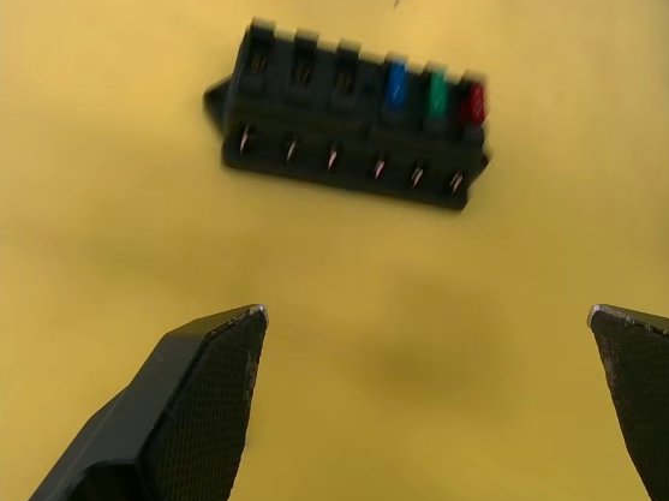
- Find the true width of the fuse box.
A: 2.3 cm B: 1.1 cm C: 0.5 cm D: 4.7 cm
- D
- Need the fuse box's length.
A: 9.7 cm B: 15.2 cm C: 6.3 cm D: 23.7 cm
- A
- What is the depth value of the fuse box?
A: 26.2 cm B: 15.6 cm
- B
